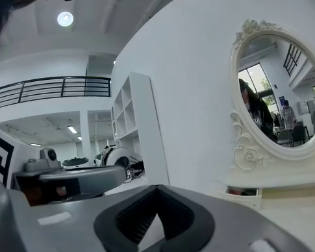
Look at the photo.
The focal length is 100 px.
Query: Of pixel 96,54 and pixel 139,65, which is a longer way from the camera?
a: pixel 96,54 b: pixel 139,65
Result: a
Query: Would you say pixel 229,169 sits under 0.2 m away from the camera?
a: Yes b: No
Result: b
Query: What's the range from the camera to pixel 147,48?
a: 0.57 m b: 4.53 m c: 2.27 m d: 1.13 m
Result: d
Query: Pick the farther one: pixel 100,104 or pixel 77,131.
a: pixel 77,131 b: pixel 100,104
Result: a
Query: Tell me how far it is between pixel 96,54 and pixel 139,65.
a: 3.60 m b: 2.17 m
Result: a
Query: What's the spatial distance between pixel 229,169 and pixel 100,104?
a: 1.88 m b: 3.22 m c: 5.52 m
Result: b
Query: distance from camera to pixel 108,81?
a: 1.56 m b: 0.77 m c: 3.17 m
Result: c
